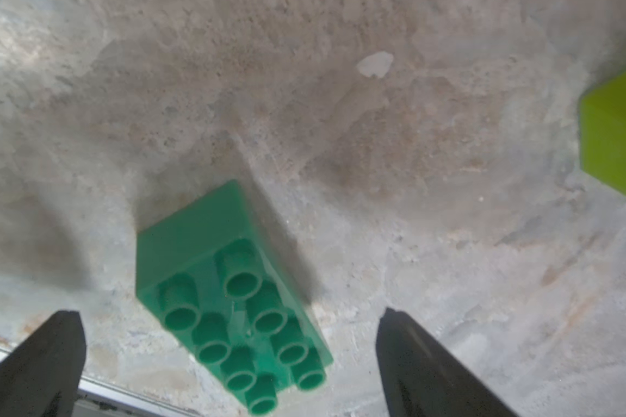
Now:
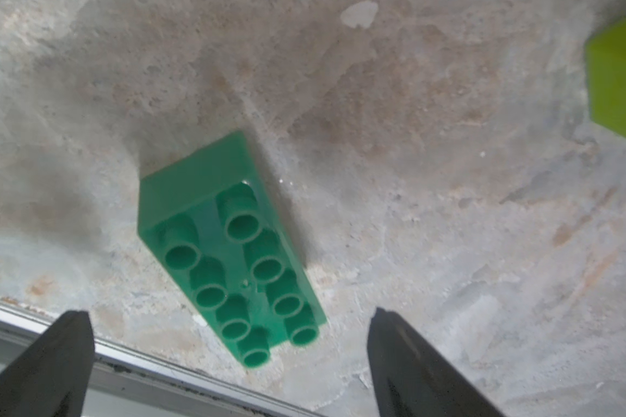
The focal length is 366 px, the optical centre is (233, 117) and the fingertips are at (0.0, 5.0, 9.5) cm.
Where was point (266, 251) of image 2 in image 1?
[267, 304]
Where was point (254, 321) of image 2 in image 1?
[260, 369]
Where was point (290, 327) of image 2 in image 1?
[296, 373]
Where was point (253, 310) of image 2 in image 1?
[257, 357]
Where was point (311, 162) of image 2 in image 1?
[319, 203]
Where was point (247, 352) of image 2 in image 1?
[254, 401]
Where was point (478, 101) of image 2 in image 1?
[480, 149]
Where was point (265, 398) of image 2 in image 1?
out of view
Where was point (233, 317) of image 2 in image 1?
[238, 370]
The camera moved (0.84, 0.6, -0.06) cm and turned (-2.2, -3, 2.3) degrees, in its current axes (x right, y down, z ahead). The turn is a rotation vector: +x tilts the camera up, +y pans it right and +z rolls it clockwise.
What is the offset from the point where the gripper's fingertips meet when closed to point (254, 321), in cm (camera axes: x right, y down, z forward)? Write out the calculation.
Same point in image 1: (260, 369)
Lens distortion: small
Without the rotation = (260, 369) rotated by (2.2, 3, -2.3) degrees = (288, 349)
Parallax in x = 288 - 254 = 34 px
Pixels from centre = 288 - 233 = 55 px
Depth = (focal length * move right - pixels from centre * move ahead) / parallax = (366 * 0.84 - 55 * (-0.06)) / 34 = (307.44 - (-3.3)) / 34 = 310.74 / 34 = 9.1 cm
Right of the camera: about 0.5 cm
Down from the camera: about 4.7 cm
Offset = (right, down, depth) - fingertips = (0.5, 4.7, 9.1) - (0.0, 5.0, 9.5) = (0.5, -0.3, -0.4) cm
Between the fingers? yes
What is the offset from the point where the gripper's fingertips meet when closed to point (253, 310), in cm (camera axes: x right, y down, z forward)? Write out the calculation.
Same point in image 1: (257, 357)
Lens distortion: small
Without the rotation = (257, 357) rotated by (2.2, 3, -2.3) degrees = (285, 337)
Parallax in x = 285 - 253 = 32 px
Pixels from centre = 285 - 233 = 52 px
Depth = (focal length * move right - pixels from centre * move ahead) / parallax = (366 * 0.84 - 52 * (-0.06)) / 32 = (307.44 - (-3.12)) / 32 = 310.56 / 32 = 9.7 cm
Right of the camera: about 0.5 cm
Down from the camera: about 4.8 cm
Offset = (right, down, depth) - fingertips = (0.5, 4.8, 9.7) - (0.0, 5.0, 9.5) = (0.5, -0.2, 0.2) cm
Between the fingers? yes
